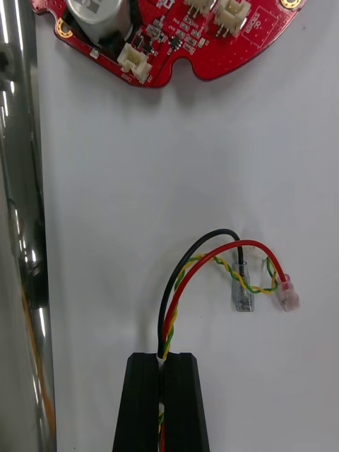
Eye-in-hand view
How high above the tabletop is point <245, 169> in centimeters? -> 0.0 cm.
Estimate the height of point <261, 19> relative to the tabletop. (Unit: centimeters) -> 1.5 cm.
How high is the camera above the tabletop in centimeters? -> 10.8 cm.
